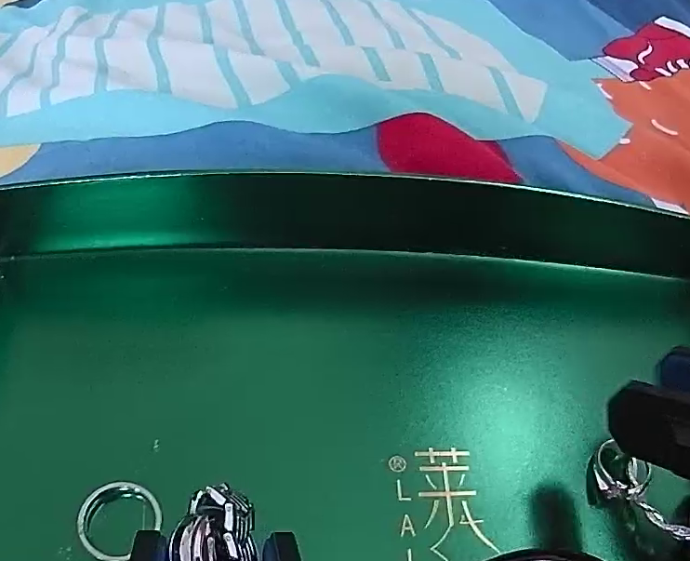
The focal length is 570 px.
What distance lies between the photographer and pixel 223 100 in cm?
25.0

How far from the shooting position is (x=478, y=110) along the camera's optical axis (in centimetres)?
25.9

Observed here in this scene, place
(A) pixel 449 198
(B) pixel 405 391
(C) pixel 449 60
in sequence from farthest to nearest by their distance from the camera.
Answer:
(C) pixel 449 60, (A) pixel 449 198, (B) pixel 405 391

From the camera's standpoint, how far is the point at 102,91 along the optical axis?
25.8 cm

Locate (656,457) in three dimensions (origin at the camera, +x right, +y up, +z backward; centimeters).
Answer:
(8.2, -3.9, -12.6)

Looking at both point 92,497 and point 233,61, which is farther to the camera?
point 233,61

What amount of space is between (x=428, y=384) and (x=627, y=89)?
0.911 ft

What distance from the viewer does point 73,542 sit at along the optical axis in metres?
0.12

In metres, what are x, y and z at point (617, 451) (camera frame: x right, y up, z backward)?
(0.084, -0.045, -0.153)

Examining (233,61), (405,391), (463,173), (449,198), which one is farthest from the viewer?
(233,61)

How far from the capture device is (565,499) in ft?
0.47

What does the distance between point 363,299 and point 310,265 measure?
2.1cm

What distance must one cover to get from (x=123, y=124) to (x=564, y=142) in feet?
0.64

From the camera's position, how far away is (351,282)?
0.607 ft

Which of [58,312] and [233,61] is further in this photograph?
[233,61]

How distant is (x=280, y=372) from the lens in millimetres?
159

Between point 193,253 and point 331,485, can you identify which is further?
point 193,253

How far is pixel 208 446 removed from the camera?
140mm

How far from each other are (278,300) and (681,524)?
14.3 cm

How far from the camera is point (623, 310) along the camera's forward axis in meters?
0.20

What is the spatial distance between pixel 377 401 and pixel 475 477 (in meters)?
0.03

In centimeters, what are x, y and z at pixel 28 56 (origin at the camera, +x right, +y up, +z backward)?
(-18.9, 15.5, -30.9)

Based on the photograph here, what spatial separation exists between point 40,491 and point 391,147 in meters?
0.18
